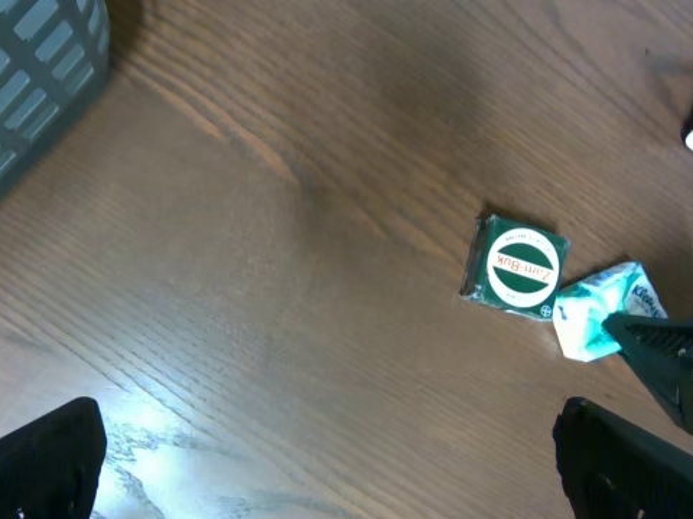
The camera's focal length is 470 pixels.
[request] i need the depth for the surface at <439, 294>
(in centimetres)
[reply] The estimated depth of the surface at <439, 294> from the camera is 35.3 centimetres.
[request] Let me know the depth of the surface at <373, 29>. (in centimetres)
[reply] From the viewpoint of this photo, the surface at <373, 29> is 36.2 centimetres away.
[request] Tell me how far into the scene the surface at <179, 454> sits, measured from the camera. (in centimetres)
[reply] The camera sees the surface at <179, 454> at a depth of 30.9 centimetres.
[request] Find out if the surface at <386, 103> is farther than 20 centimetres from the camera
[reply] yes
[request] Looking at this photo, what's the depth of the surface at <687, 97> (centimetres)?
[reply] The distance from the camera to the surface at <687, 97> is 40.9 centimetres.
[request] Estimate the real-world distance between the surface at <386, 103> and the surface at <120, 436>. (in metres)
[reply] The vector from the surface at <386, 103> to the surface at <120, 436> has a length of 0.302 metres.
